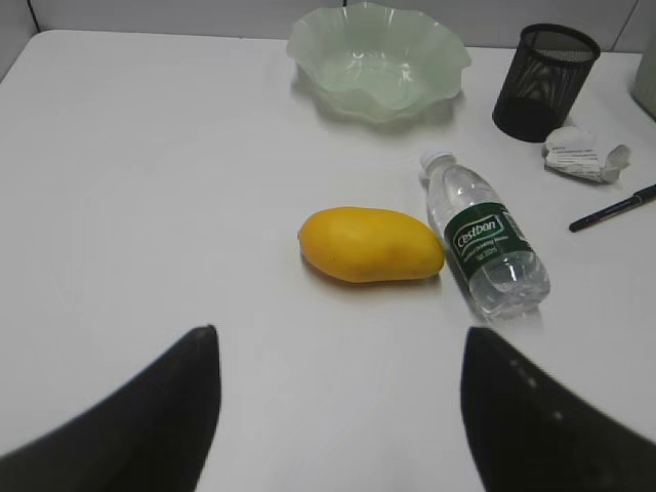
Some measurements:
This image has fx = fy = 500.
Using the camera's axis convention (x right, y down, z forward), give the vector in m that goes from the gripper's fingertips to the bottle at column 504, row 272. -> (0.135, 0.002, 0.272)
Provide the 3D position vector of the mango in the camera's frame, axes x right, y down, z forward, in m. -> (0.022, 0.013, 0.395)
